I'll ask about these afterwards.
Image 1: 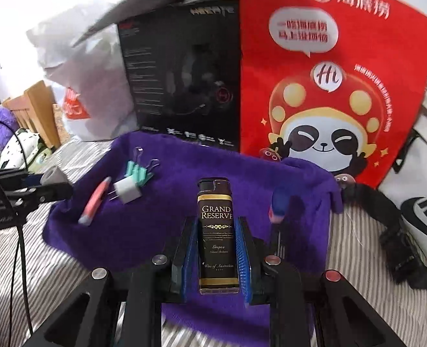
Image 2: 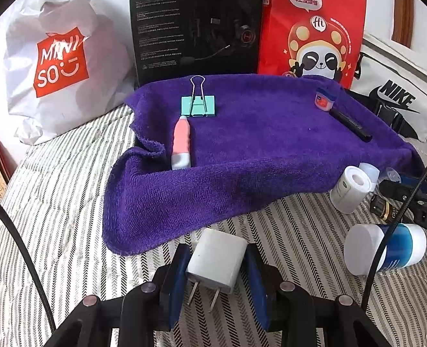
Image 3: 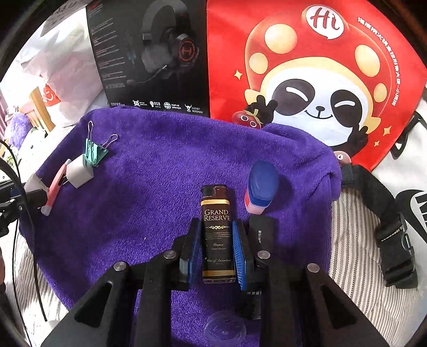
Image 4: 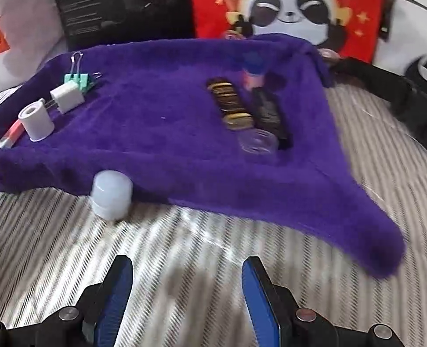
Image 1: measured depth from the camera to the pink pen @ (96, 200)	25 centimetres
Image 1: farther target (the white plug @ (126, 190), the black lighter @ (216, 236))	the white plug
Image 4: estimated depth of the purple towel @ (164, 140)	21 centimetres
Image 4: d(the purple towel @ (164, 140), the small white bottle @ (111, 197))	8 centimetres
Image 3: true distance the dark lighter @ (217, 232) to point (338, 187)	12 centimetres
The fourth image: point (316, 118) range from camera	19 centimetres
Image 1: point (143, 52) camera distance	25 centimetres
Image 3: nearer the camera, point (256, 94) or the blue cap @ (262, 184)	the blue cap @ (262, 184)
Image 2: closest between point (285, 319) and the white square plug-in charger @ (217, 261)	point (285, 319)
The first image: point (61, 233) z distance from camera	19 centimetres
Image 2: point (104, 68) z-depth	22 centimetres
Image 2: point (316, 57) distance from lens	29 centimetres
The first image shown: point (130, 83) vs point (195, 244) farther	point (130, 83)
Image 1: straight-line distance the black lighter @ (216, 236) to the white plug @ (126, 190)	18 centimetres
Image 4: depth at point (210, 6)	28 centimetres
